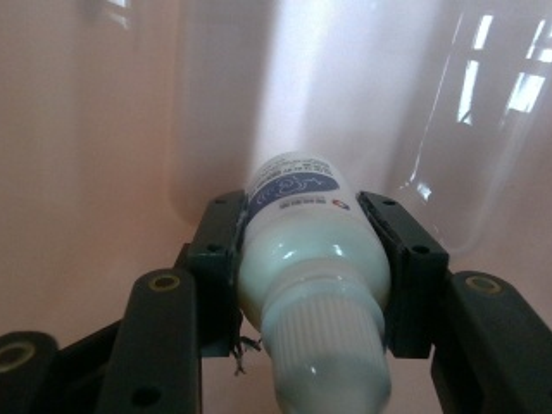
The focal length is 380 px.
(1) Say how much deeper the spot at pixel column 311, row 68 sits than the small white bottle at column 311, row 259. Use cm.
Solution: 8
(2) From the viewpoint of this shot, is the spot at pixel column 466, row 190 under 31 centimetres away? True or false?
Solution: True
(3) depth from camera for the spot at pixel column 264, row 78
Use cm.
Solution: 15
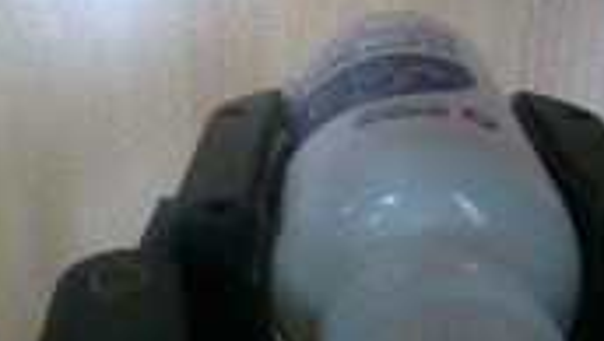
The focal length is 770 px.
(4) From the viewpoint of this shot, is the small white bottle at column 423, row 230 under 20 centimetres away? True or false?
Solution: True
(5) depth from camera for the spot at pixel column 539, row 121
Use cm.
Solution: 10
